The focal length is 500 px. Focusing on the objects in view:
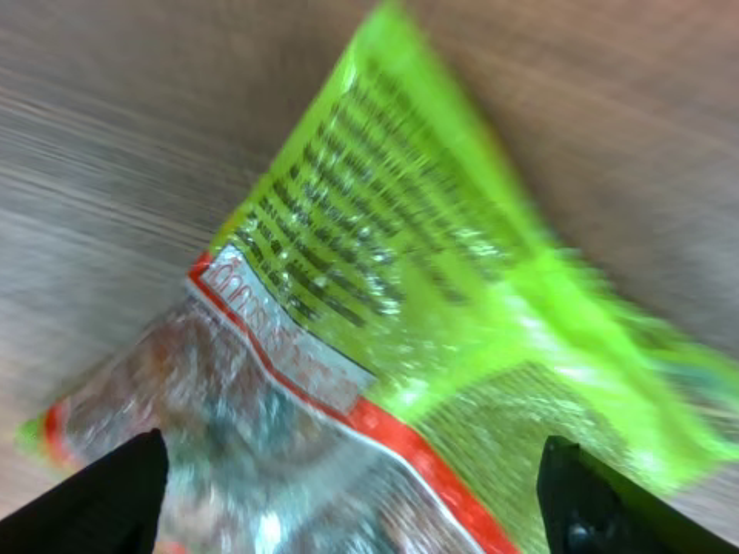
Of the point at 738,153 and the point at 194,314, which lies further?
the point at 194,314

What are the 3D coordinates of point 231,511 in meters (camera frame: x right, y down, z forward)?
(-0.044, 0.075, 0.158)

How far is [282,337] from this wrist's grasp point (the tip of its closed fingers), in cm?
4.6

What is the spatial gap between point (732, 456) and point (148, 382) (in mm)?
170

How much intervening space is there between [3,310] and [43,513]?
0.380 feet

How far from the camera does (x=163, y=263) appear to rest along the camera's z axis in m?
0.138

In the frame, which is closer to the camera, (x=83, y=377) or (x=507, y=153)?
(x=507, y=153)

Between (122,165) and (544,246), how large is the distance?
109mm

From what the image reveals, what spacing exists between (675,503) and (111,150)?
0.623 ft

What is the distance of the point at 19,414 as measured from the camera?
16.6cm

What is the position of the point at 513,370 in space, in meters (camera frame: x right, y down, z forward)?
(0.037, 0.024, 0.129)

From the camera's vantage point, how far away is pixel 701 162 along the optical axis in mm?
115

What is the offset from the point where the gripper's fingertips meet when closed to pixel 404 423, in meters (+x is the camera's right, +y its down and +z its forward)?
(0.013, 0.007, 0.046)

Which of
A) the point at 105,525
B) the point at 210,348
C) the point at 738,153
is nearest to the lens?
the point at 105,525

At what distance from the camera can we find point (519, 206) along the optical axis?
0.117m

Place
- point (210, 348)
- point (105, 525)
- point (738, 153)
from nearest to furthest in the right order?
point (105, 525)
point (738, 153)
point (210, 348)

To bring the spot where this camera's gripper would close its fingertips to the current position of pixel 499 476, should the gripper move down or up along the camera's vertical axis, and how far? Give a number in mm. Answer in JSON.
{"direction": "down", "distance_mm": 24}

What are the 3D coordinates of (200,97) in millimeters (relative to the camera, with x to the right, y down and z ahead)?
(-41, -44, 120)

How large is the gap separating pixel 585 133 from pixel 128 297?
129 millimetres

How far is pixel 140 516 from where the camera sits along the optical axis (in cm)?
8.3

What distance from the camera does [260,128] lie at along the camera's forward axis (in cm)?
12.1

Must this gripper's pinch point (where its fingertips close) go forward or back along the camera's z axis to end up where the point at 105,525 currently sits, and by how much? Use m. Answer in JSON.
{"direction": "back", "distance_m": 0.023}

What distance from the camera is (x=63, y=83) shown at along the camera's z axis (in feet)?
0.398

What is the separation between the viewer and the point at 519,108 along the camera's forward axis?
0.114m

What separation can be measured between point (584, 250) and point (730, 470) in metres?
0.083

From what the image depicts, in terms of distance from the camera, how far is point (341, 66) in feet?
0.362

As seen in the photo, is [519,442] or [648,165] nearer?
[648,165]
